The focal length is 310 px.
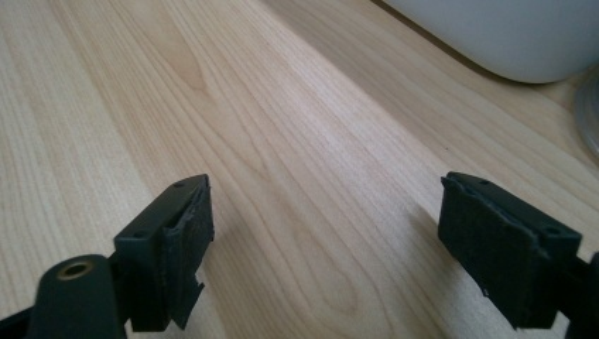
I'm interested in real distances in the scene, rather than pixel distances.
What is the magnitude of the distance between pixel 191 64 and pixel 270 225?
87 millimetres

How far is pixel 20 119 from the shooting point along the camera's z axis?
130mm

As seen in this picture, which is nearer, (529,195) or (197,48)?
(529,195)

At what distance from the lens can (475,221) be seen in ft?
0.24

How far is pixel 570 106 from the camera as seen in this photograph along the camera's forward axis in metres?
0.12

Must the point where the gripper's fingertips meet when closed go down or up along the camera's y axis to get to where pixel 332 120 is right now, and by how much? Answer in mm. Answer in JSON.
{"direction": "up", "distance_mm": 26}

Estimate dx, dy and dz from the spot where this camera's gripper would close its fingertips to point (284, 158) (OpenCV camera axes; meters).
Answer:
(-0.014, -0.010, 0.004)

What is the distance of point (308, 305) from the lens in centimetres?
9.2

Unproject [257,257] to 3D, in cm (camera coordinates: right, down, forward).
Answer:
(-1.3, 2.9, 10.0)

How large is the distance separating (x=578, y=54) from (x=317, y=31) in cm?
10.4

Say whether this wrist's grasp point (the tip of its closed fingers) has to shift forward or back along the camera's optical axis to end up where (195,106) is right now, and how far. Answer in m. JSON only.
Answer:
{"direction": "forward", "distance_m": 0.018}

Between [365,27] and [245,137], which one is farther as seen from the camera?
[365,27]

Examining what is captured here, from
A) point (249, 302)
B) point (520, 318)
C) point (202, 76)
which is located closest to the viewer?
point (520, 318)

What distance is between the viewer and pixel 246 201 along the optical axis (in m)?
0.11

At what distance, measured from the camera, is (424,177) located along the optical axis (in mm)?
112

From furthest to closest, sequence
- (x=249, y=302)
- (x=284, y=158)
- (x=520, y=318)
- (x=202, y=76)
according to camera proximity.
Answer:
(x=202, y=76)
(x=284, y=158)
(x=249, y=302)
(x=520, y=318)

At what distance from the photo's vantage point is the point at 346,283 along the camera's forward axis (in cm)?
9.5

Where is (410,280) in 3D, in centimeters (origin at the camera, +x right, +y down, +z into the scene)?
(3.5, 3.5, 9.5)

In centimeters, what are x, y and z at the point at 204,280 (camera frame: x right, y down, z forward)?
(-3.0, 3.5, 9.7)

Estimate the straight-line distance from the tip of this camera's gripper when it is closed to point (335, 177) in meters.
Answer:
0.006

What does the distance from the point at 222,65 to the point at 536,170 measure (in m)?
0.13

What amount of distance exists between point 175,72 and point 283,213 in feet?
0.28

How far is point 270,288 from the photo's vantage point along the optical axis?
95 mm

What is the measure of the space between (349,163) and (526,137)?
70 mm

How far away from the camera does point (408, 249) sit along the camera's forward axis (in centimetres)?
10.0

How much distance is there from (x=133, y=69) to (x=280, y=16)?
0.08m

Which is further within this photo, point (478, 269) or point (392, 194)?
point (392, 194)
